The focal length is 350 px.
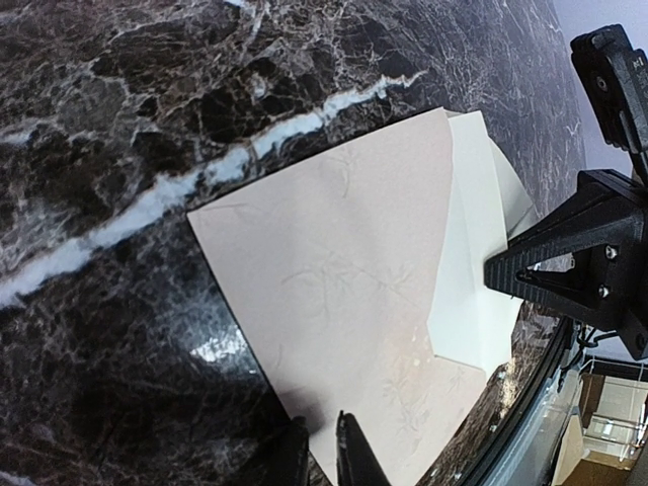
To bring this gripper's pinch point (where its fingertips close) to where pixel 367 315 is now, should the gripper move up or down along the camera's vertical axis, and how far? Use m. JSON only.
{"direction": "up", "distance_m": 0.032}

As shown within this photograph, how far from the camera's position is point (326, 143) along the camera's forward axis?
0.315 ft

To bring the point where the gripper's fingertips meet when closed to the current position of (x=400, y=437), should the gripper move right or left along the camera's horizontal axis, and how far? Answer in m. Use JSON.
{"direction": "right", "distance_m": 0.033}

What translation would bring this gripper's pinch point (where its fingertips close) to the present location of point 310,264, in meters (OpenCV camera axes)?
(-0.004, -0.049, 0.001)

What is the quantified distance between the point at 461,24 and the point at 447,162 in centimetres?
9.3

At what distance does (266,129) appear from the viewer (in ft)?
0.274

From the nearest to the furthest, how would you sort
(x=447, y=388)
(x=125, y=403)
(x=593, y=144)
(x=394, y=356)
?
(x=125, y=403)
(x=394, y=356)
(x=447, y=388)
(x=593, y=144)

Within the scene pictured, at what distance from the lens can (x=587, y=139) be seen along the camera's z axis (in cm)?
50.1

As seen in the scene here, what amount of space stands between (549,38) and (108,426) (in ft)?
1.776

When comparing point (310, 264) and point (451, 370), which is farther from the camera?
point (451, 370)

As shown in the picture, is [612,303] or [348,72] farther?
[612,303]

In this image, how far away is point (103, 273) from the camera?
61mm

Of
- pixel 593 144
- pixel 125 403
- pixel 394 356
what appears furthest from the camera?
pixel 593 144

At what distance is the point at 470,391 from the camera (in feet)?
0.536

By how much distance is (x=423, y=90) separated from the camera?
5.03 inches

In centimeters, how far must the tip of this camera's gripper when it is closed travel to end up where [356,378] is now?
2.1

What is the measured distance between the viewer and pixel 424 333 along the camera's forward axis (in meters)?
0.128

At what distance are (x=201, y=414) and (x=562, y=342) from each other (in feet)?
1.528

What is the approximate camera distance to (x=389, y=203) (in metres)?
0.111

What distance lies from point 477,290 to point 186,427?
137 millimetres

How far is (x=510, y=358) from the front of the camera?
0.214 metres

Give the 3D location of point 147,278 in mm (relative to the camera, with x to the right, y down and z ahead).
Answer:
(-35, 7, 67)

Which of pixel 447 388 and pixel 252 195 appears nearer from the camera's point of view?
pixel 252 195

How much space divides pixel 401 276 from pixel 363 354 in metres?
0.029

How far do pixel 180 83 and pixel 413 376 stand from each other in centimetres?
12.5

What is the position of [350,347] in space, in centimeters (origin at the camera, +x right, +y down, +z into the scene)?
(1.1, 3.2, 10.3)

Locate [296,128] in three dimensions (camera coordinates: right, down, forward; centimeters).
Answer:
(-0.5, -3.1, 8.9)
